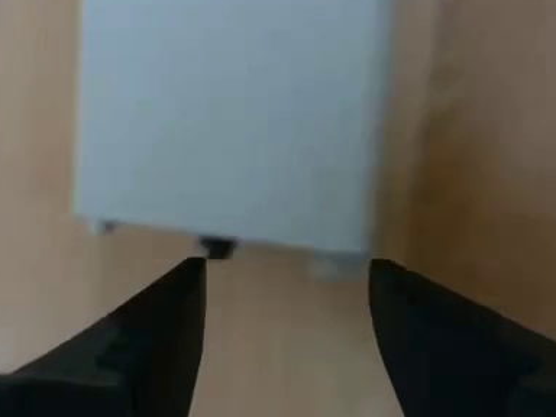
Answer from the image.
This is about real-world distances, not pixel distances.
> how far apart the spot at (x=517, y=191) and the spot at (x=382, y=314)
45 millimeters.
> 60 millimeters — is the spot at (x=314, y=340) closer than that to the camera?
Nope.
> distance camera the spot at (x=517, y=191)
113 millimeters.
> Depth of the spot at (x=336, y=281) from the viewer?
125 millimeters.
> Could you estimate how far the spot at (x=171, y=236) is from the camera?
135 millimeters.
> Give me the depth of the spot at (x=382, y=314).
99 millimeters.
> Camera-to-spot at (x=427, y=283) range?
95 millimeters.
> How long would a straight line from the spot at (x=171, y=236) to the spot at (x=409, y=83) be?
76 millimeters.
